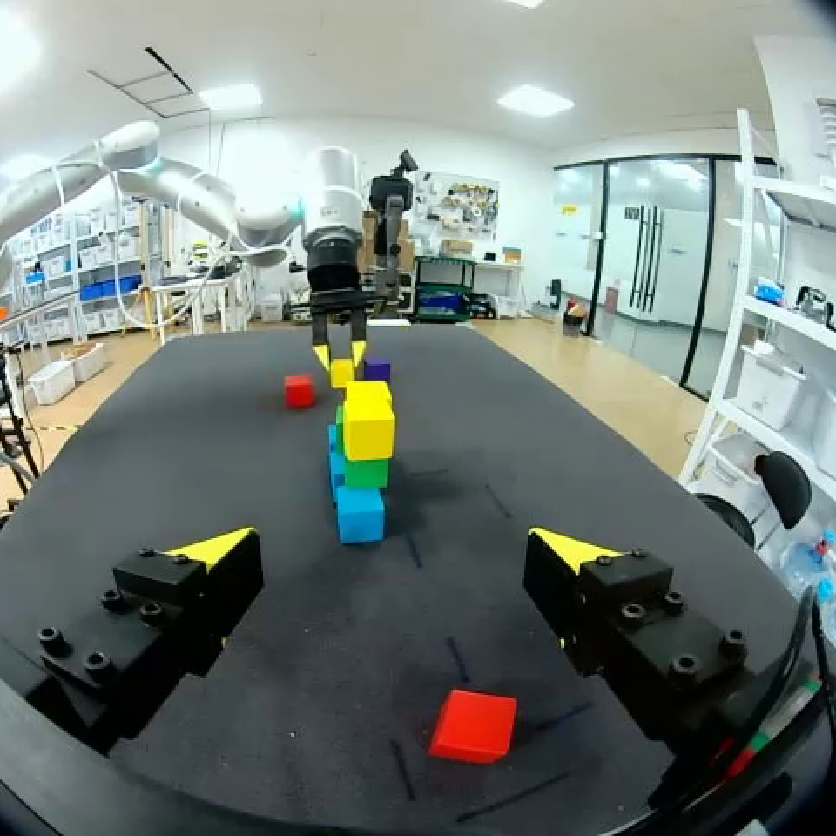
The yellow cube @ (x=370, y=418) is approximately 0.031 metres in width.
